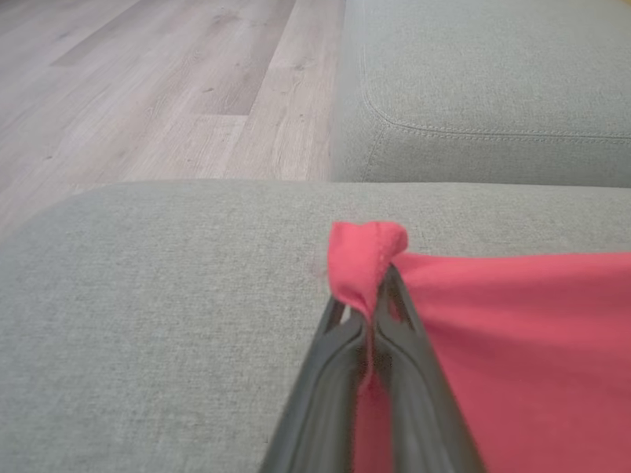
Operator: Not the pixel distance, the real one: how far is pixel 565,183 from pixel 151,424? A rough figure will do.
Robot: 41 centimeters
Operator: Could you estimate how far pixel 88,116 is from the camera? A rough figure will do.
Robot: 110 centimeters
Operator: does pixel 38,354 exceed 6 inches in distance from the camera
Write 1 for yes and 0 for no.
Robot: 1
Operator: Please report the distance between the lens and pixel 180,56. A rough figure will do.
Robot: 138 centimeters
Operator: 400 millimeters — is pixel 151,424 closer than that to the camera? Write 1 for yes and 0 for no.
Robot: 1
